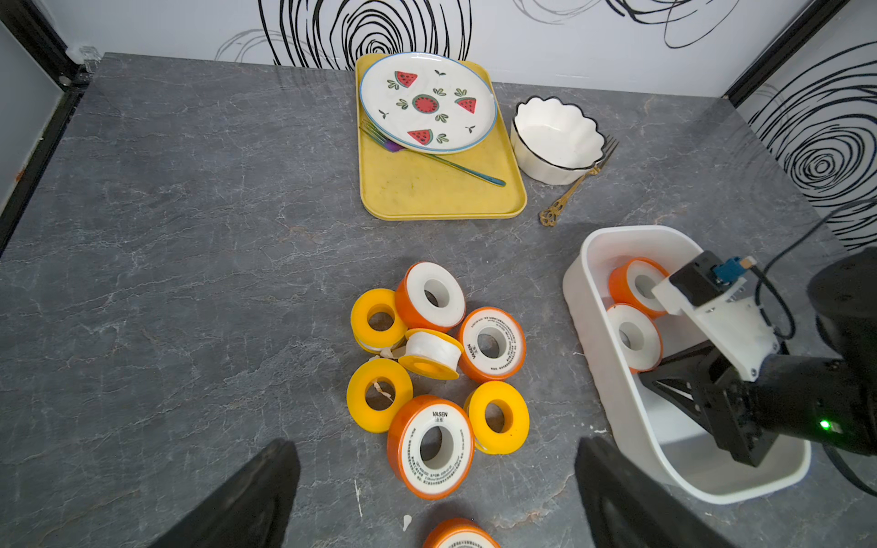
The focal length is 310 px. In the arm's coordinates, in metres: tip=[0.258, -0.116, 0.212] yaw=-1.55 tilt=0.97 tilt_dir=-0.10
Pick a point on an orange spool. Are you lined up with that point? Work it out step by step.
Orange spool: pixel (430, 478)
Spot straight below the gripper: (399, 451)
Offset right in the image ≈ 0.027 m
Offset up in the image ≈ -0.018 m
Image right, in the arm's axes = (cos(yaw), sin(yaw)) = (cos(-1.55), sin(-1.55)) = (0.021, -1.000)
Image up, in the arm's axes = (-sin(yaw), cos(yaw)) = (1.000, 0.021)
Move = offset right · image right + offset up · image up = 0.027 · (0.021, -1.000) + (-0.018) · (1.000, 0.021) = (-0.017, -0.027) m
Goal = tip + move = (0.258, -0.116) + (-0.017, -0.027) = (0.241, -0.143) m
Length of the move = √((-0.017)² + (-0.027)²) = 0.032 m
Lined up (within 0.02 m)? 0.032 ≥ 0.02, so no
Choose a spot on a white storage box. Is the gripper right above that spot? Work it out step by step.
White storage box: pixel (741, 482)
Spot straight below the gripper: (399, 451)
Offset right in the image ≈ 0.295 m
Offset up in the image ≈ -0.023 m
Image right, in the arm's axes = (cos(yaw), sin(yaw)) = (cos(-1.55), sin(-1.55)) = (0.021, -1.000)
Image up, in the arm's axes = (-sin(yaw), cos(yaw)) = (1.000, 0.021)
Move = offset right · image right + offset up · image up = 0.295 · (0.021, -1.000) + (-0.023) · (1.000, 0.021) = (-0.017, -0.295) m
Goal = tip + move = (0.258, -0.116) + (-0.017, -0.295) = (0.241, -0.411) m
Length of the move = √((-0.017)² + (-0.295)²) = 0.295 m
Lined up (within 0.02 m)? 0.295 ≥ 0.02, so no
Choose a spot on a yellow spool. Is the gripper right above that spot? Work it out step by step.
Yellow spool: pixel (379, 370)
Spot straight below the gripper: (399, 451)
Offset right in the image ≈ -0.021 m
Offset up in the image ≈ 0.061 m
Image right, in the arm's axes = (cos(yaw), sin(yaw)) = (cos(-1.55), sin(-1.55)) = (0.021, -1.000)
Image up, in the arm's axes = (-sin(yaw), cos(yaw)) = (1.000, 0.021)
Move = offset right · image right + offset up · image up = -0.021 · (0.021, -1.000) + 0.061 · (1.000, 0.021) = (0.061, 0.022) m
Goal = tip + move = (0.258, -0.116) + (0.061, 0.022) = (0.319, -0.094) m
Length of the move = √(0.061² + 0.022²) = 0.065 m
Lined up (within 0.02 m)? 0.065 ≥ 0.02, so no
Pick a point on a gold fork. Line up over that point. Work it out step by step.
Gold fork: pixel (549, 213)
Spot straight below the gripper: (399, 451)
Offset right in the image ≈ 0.196 m
Offset up in the image ≈ 0.271 m
Image right, in the arm's axes = (cos(yaw), sin(yaw)) = (cos(-1.55), sin(-1.55)) = (0.021, -1.000)
Image up, in the arm's axes = (-sin(yaw), cos(yaw)) = (1.000, 0.021)
Move = offset right · image right + offset up · image up = 0.196 · (0.021, -1.000) + 0.271 · (1.000, 0.021) = (0.275, -0.190) m
Goal = tip + move = (0.258, -0.116) + (0.275, -0.190) = (0.533, -0.306) m
Length of the move = √(0.275² + (-0.190)²) = 0.334 m
Lined up already (within 0.02 m)? 0.334 ≥ 0.02, so no
